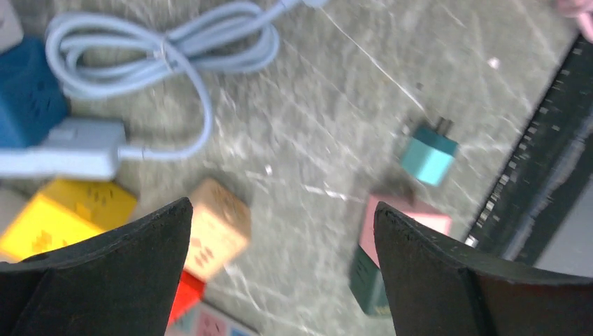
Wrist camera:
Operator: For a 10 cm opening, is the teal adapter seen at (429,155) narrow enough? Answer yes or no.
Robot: yes
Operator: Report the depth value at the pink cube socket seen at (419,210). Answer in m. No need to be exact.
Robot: 0.28 m from the camera.
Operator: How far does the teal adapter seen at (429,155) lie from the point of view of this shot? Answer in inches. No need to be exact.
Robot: It's 11 in away.
